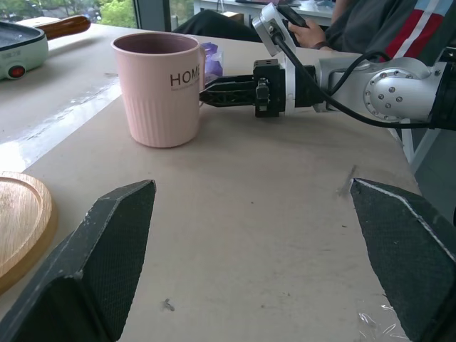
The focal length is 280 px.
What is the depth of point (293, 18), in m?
0.30
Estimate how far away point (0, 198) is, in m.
0.21
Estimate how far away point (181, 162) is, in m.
0.28
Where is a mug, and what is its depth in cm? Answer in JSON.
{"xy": [160, 64], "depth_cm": 23.4}
